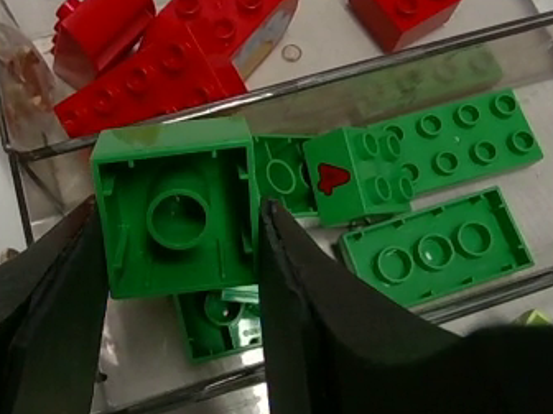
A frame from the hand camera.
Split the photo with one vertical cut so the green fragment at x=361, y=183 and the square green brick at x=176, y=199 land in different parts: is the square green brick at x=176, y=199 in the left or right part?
Left.

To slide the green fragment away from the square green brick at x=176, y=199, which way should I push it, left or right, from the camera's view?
Right.

